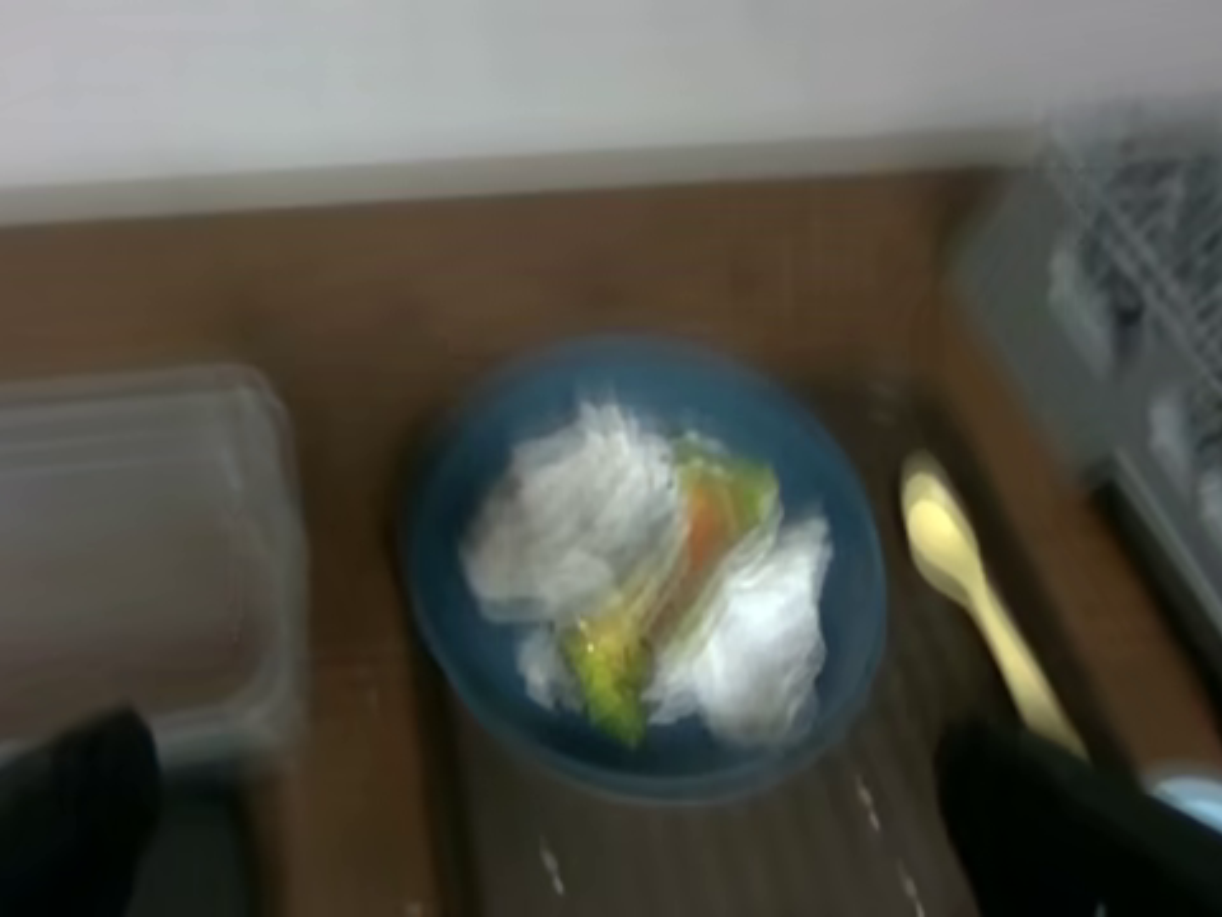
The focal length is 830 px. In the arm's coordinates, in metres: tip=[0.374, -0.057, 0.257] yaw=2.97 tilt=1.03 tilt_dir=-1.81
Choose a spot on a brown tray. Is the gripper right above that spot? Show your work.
Brown tray: pixel (831, 844)
Where the gripper would land: (462, 914)
Error right in the image ≈ 0.150 m
Error up in the image ≈ 0.027 m
Image right, in the arm's axes = (cos(yaw), sin(yaw)) = (cos(2.97), sin(2.97)) = (-0.985, 0.171)
Image up, in the arm's axes = (-sin(yaw), cos(yaw)) = (-0.171, -0.985)
Move = error right · image right + error up · image up = 0.150 · (-0.985, 0.171) + 0.027 · (-0.171, -0.985) = (-0.152, -0.001) m
Target = tip + move = (0.374, -0.057) + (-0.152, -0.001) = (0.222, -0.058) m
Distance to move = √((-0.152)² + (-0.001)²) = 0.152 m
Lined up (within 0.02 m)? 0.152 ≥ 0.02, so no
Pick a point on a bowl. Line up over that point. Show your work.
Bowl: pixel (678, 383)
Where the gripper would land: (462, 914)
Error right in the image ≈ 0.089 m
Error up in the image ≈ 0.224 m
Image right, in the arm's axes = (cos(yaw), sin(yaw)) = (cos(2.97), sin(2.97)) = (-0.985, 0.171)
Image up, in the arm's axes = (-sin(yaw), cos(yaw)) = (-0.171, -0.985)
Move = error right · image right + error up · image up = 0.089 · (-0.985, 0.171) + 0.224 · (-0.171, -0.985) = (-0.126, -0.205) m
Target = tip + move = (0.374, -0.057) + (-0.126, -0.205) = (0.248, -0.262) m
Distance to move = √((-0.126)² + (-0.205)²) = 0.241 m
Lined up to begin with (within 0.02 m)? 0.241 ≥ 0.02, so no
